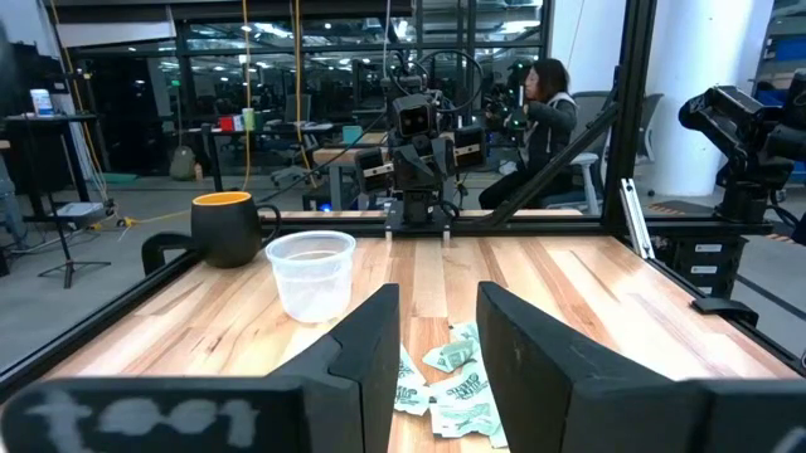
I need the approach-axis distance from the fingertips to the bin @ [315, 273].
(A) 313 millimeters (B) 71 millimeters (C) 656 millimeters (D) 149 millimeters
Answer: (A) 313 millimeters
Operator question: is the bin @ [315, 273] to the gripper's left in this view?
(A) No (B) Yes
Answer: (B) Yes
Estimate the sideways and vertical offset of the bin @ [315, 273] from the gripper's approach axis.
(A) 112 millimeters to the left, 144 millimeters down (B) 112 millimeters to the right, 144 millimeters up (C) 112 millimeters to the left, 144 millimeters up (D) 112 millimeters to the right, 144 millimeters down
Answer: (A) 112 millimeters to the left, 144 millimeters down
